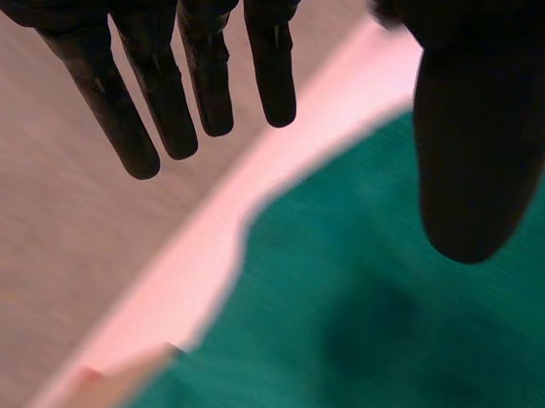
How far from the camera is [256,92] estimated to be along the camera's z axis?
0.812m

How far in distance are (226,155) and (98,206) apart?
0.861 ft

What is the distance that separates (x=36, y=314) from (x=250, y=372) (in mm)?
516

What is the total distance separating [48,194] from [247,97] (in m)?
0.416

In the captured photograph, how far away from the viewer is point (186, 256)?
618mm

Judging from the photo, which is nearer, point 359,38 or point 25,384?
point 25,384

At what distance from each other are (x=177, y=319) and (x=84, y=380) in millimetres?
155

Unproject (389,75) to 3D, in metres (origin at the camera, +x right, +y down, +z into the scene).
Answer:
(0.166, -0.183, 0.549)

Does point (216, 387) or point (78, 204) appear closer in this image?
point (216, 387)

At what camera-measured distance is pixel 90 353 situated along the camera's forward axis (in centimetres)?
61.7

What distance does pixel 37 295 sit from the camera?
2.086 feet

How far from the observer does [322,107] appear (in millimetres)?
668

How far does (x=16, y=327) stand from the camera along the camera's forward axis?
0.622 metres

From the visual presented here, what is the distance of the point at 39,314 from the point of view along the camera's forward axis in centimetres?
63.7

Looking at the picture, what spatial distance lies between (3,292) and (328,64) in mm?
784

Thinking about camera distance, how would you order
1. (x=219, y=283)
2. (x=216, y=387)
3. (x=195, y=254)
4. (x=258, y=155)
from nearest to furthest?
(x=216, y=387) → (x=219, y=283) → (x=195, y=254) → (x=258, y=155)

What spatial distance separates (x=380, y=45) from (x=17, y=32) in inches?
23.85

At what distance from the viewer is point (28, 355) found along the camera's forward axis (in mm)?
631

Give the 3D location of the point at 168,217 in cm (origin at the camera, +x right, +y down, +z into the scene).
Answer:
(-20.0, 2.6, 73.5)

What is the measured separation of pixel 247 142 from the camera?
806 millimetres

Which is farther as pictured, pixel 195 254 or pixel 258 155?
pixel 258 155

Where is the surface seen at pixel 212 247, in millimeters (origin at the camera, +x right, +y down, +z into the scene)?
(-89, 65, 564)

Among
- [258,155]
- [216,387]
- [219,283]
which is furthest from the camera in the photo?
[258,155]
